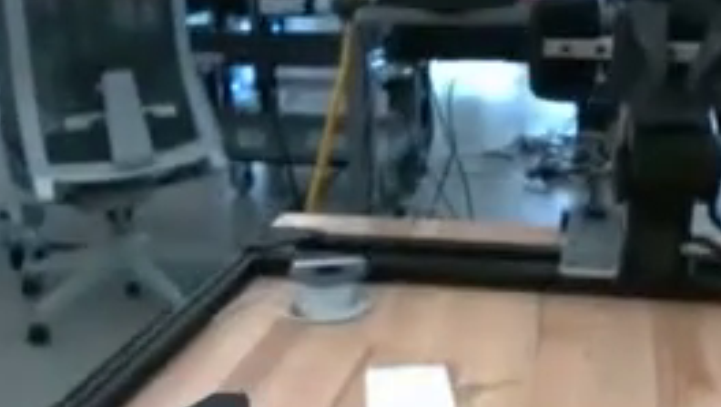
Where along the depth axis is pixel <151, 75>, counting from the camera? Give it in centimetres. Pixel <151, 75> sits about 267 centimetres away.
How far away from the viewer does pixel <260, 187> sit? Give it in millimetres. Estimated at 3506 millimetres.
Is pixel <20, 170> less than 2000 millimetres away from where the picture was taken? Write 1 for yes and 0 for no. 0
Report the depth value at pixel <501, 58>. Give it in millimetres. 1072 millimetres or so.
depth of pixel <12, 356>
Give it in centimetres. 254 centimetres or so.
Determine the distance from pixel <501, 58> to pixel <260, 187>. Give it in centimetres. roughly 250 centimetres
